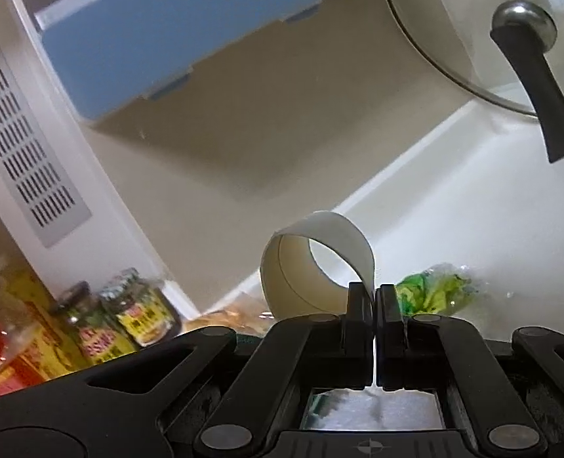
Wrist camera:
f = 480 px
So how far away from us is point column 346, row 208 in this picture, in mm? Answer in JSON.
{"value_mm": 523}

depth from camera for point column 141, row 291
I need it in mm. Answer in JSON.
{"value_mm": 608}

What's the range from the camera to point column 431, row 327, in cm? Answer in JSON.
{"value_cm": 9.7}

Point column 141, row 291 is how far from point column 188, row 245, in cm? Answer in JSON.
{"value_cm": 18.0}

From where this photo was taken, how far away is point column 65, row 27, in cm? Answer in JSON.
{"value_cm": 33.4}

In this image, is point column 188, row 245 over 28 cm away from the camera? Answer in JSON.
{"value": true}

